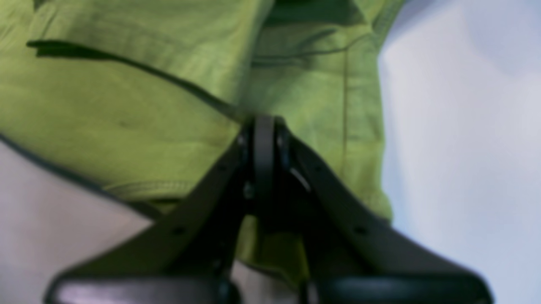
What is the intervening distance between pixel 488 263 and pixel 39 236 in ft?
0.718

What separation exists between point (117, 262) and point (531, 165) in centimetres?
17.7

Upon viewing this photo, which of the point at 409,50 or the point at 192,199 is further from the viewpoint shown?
the point at 409,50

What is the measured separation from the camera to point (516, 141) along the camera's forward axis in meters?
0.118

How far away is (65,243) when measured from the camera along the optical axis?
113mm

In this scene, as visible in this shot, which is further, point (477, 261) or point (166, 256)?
point (477, 261)

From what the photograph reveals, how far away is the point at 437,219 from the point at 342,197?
0.076 m

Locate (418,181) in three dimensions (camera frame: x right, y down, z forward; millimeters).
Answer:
(74, 15, 116)

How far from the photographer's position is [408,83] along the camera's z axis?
0.126m

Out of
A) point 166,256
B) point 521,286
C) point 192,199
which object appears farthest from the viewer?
point 521,286

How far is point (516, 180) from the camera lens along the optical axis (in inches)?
4.46

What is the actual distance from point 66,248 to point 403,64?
199 mm

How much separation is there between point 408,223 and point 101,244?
150 mm

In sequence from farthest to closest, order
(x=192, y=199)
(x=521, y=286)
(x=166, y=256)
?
(x=521, y=286), (x=192, y=199), (x=166, y=256)

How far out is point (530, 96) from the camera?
12.3 centimetres

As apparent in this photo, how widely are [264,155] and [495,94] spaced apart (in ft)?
0.432

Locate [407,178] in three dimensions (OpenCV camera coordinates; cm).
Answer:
(6.9, 1.3, 11.6)

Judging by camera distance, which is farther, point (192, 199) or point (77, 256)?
point (77, 256)

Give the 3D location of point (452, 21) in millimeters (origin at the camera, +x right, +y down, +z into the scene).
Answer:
(106, -77, 135)

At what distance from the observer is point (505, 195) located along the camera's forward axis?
0.112 metres

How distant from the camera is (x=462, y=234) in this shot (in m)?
0.110

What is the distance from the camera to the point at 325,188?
7.3 centimetres

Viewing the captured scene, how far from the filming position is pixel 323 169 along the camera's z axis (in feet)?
0.271
